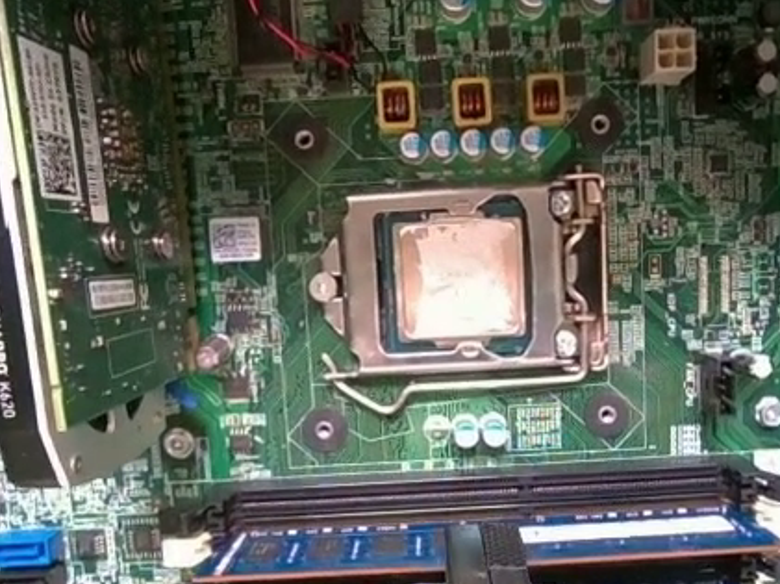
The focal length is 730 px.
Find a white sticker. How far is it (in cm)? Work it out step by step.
Pixel: (41, 65)
Endpoints: (40, 44), (59, 199)
Size in the image = √((59 - 40)² + (199 - 44)²) = 156 px
Actual size ≈ 2.6 cm
Depth = focal length × actual size / size in the image = 730 × 2.6 / 156 = 12.2 cm
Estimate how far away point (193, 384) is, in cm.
19.4
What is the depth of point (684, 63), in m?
0.175
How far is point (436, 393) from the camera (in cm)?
19.3
